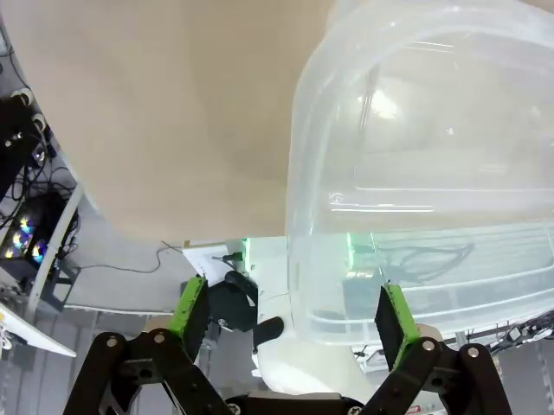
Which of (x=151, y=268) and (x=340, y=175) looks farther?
(x=151, y=268)

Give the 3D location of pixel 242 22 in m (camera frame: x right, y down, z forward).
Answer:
(-0.017, -0.094, 0.135)

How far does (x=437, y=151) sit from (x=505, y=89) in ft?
0.222

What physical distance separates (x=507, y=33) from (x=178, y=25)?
184 mm

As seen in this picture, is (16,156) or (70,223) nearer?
(16,156)

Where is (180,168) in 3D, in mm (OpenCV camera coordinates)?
(-67, -31, 210)

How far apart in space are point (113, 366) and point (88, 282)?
2850mm

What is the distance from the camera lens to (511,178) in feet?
0.699

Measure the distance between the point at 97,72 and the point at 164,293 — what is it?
2.535 meters

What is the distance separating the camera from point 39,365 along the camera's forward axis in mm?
2228

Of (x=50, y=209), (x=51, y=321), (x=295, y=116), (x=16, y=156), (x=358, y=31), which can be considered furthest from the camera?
(x=51, y=321)

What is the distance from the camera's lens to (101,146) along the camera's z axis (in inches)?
7.59

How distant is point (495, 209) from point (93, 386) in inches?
12.42

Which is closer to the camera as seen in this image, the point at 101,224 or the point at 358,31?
the point at 358,31

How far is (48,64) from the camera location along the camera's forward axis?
0.139 m

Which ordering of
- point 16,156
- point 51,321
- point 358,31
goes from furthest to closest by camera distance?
point 51,321, point 16,156, point 358,31

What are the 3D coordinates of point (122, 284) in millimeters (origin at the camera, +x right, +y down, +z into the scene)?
(-1282, 599, 2345)

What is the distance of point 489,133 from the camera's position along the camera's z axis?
0.181 meters

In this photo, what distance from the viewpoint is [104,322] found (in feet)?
8.898

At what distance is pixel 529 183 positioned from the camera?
217 mm

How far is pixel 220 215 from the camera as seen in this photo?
0.819 feet

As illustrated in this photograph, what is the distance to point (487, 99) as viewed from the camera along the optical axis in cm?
16.1
